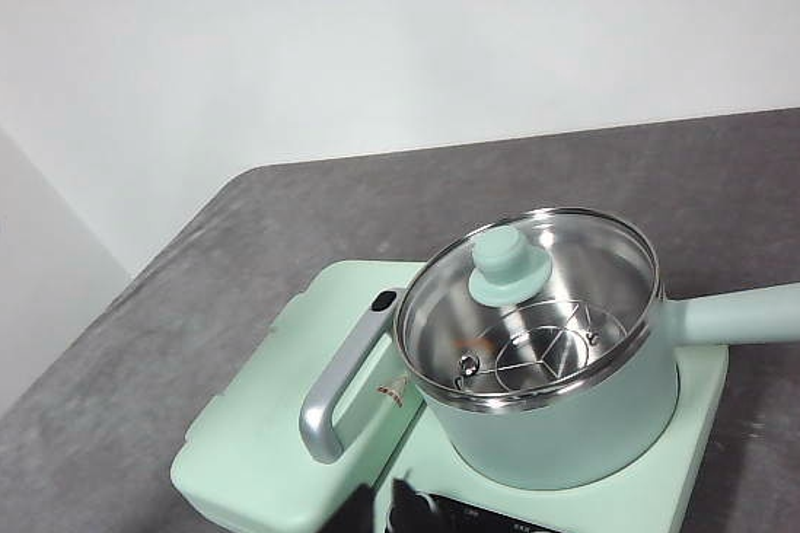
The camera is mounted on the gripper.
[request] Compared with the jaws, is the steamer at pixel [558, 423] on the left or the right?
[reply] It's right for the steamer at pixel [558, 423].
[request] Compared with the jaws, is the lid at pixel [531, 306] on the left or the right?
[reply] It's right for the lid at pixel [531, 306].
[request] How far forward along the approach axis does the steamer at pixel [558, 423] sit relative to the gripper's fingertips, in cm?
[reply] About 20.6 cm along the axis.
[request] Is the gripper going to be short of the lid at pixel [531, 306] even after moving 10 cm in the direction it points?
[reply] Yes
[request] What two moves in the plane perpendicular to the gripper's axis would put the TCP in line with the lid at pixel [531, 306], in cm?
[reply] To center the lid at pixel [531, 306] on the tool axis, the gripper moves 8.4 cm to the right and 3.9 cm down.
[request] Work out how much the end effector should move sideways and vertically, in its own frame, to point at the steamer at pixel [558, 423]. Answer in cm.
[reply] Go 9.4 cm to the right and 9.1 cm down.
